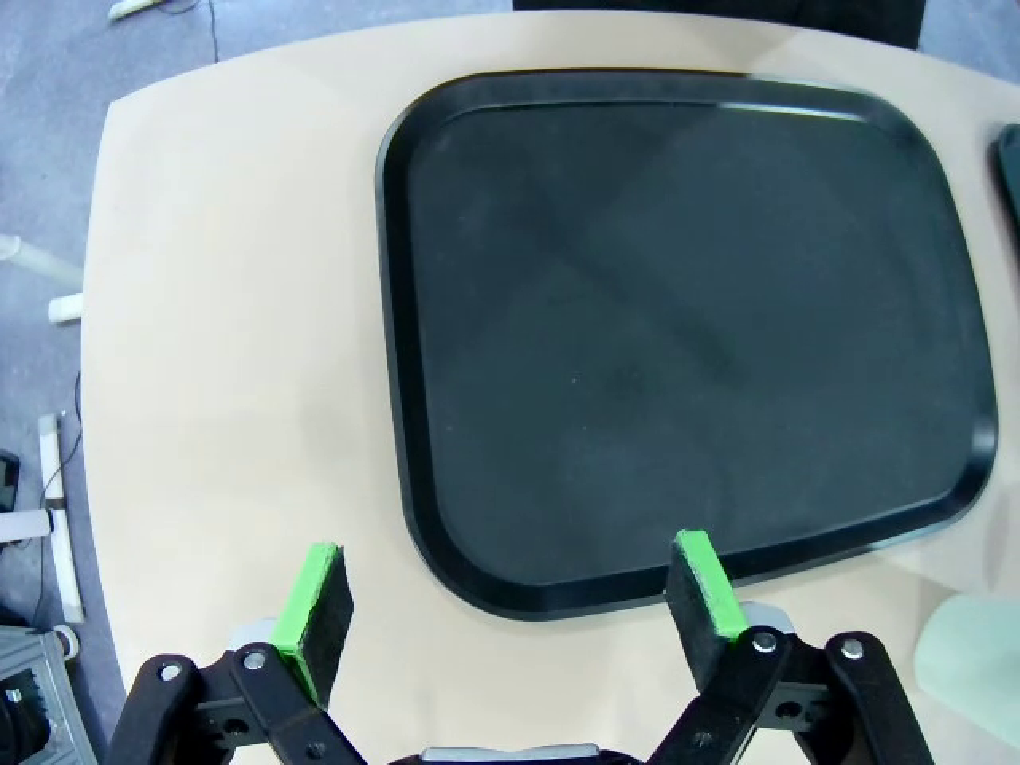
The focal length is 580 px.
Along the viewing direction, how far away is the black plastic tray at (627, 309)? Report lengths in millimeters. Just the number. 268
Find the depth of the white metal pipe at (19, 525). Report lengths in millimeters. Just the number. 905
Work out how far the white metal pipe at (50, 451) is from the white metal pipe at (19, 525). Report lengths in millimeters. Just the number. 205
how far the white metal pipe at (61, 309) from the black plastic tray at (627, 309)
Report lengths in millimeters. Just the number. 1392
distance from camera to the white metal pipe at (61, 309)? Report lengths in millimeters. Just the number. 1077
